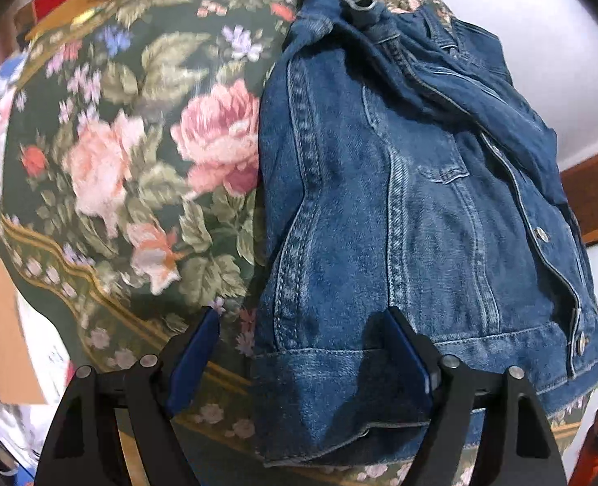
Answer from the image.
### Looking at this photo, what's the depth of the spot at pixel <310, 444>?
about 76 millimetres

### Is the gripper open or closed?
It is open.

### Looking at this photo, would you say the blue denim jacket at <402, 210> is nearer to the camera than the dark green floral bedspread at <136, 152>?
no

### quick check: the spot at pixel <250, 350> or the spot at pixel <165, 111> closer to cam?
the spot at pixel <165, 111>

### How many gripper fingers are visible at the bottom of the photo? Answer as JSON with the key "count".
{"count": 2}

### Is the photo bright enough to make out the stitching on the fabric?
Yes, the lighting is good enough for the stitching to be clearly seen.

